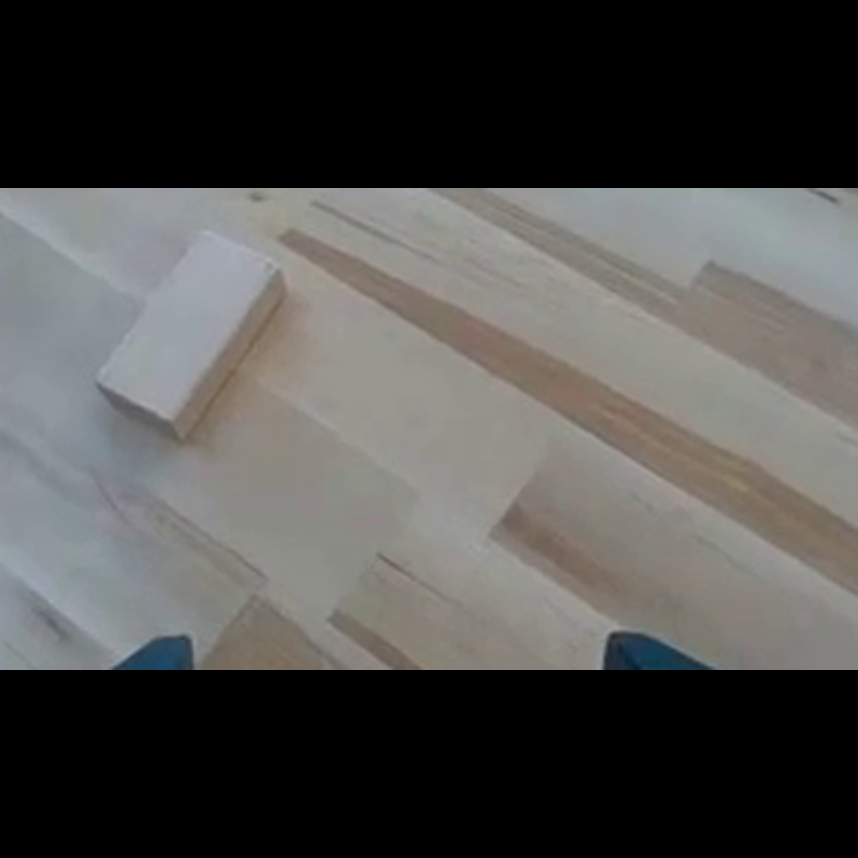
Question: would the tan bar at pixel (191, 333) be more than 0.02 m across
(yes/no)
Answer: yes

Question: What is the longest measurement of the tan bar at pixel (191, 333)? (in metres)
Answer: 0.062 m

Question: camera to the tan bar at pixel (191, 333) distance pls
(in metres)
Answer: 0.300 m

